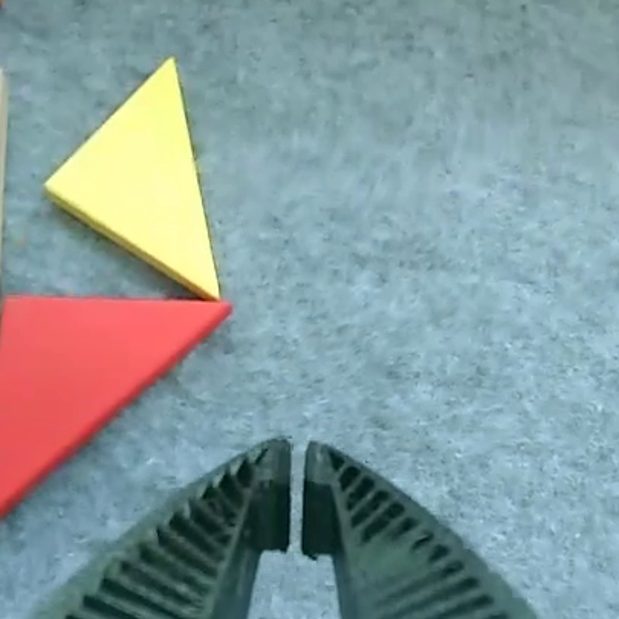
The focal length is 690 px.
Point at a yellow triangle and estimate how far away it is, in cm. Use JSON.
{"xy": [127, 182], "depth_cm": 22.9}
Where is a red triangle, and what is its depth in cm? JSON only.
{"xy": [74, 358], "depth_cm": 20.5}
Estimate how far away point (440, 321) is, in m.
0.239
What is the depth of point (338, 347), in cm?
22.9
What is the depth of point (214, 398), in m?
0.217
